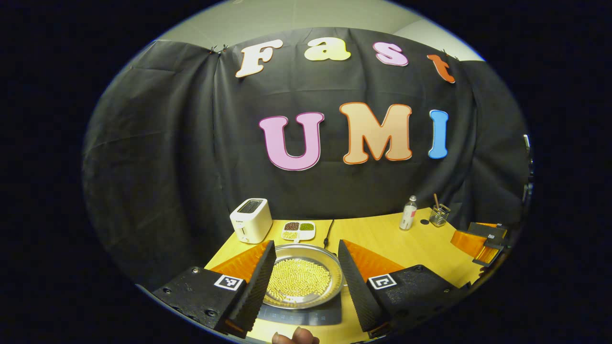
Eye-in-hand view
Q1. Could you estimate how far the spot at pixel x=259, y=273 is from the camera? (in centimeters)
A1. 8.5 cm

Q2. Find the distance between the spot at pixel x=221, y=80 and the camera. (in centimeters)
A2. 59.8 cm

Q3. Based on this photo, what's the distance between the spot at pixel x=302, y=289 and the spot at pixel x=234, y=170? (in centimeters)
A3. 67.5 cm

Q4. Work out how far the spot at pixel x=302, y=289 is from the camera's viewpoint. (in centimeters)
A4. 31.5 cm

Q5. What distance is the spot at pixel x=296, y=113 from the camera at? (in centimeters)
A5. 61.3 cm

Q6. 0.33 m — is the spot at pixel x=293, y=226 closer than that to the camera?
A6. No

